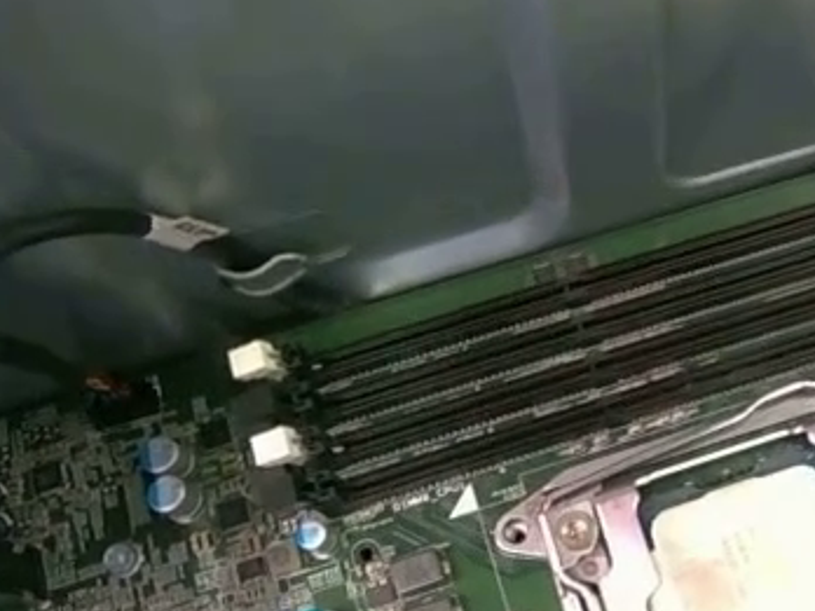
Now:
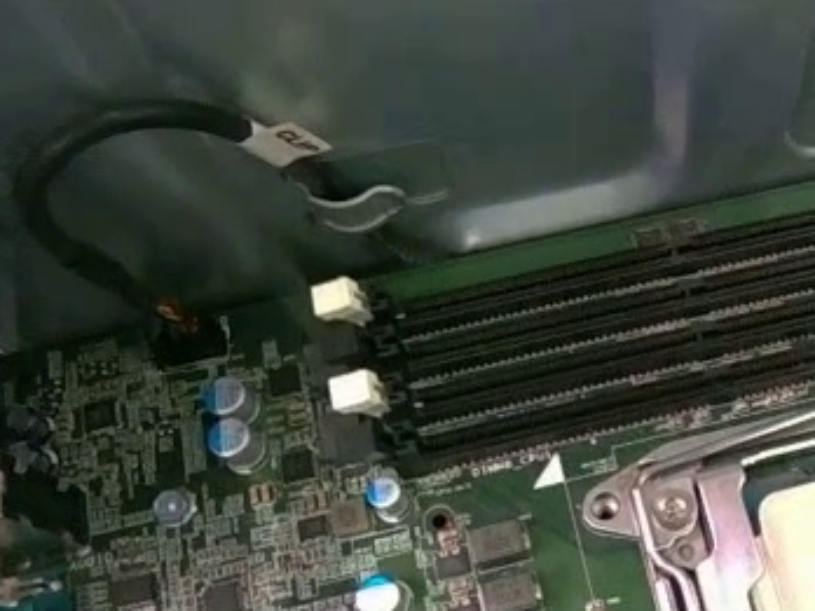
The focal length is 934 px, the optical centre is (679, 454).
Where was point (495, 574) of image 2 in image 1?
[418, 601]
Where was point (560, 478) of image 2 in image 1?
[474, 507]
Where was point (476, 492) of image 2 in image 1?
[398, 525]
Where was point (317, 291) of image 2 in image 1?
[233, 356]
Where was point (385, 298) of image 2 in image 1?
[298, 354]
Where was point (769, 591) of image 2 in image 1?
[665, 599]
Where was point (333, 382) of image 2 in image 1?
[254, 440]
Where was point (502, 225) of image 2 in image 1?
[406, 271]
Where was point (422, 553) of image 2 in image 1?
[352, 585]
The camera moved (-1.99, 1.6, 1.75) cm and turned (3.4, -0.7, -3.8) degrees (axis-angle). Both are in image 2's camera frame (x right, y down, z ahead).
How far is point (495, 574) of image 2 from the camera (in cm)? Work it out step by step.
In image 1: (418, 601)
Lens distortion: small
Without the rotation = (418, 601) rotated by (-3.4, 0.7, 3.8) degrees = (416, 640)
Parallax in x = 416 - 495 = -79 px
Pixels from centre = 416 - 679 = -263 px
Depth = (focal length * move right - pixels from centre * move ahead) / parallax = (934 * (-1.99) - (-263) * 1.75) / (-79) = (-1858.66 - (-460.25)) / (-79) = -1398.41 / (-79) = 17.7 cm
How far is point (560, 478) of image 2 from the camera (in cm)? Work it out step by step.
In image 1: (474, 507)
Lens distortion: small
Without the rotation = (474, 507) rotated by (-3.4, 0.7, 3.8) degrees = (480, 549)
Parallax in x = 480 - 560 = -80 px
Pixels from centre = 480 - 679 = -199 px
Depth = (focal length * move right - pixels from centre * move ahead) / parallax = (934 * (-1.99) - (-199) * 1.75) / (-80) = (-1858.66 - (-348.25)) / (-80) = -1510.41 / (-80) = 18.9 cm
